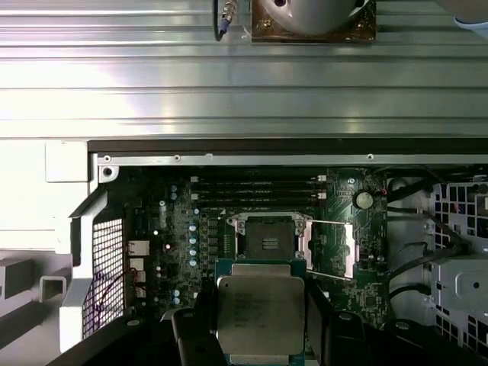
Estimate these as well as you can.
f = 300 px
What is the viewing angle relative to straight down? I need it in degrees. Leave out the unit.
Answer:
2
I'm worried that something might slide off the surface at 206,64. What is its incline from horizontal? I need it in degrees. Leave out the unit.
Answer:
0
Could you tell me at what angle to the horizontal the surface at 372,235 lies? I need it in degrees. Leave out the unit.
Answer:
1
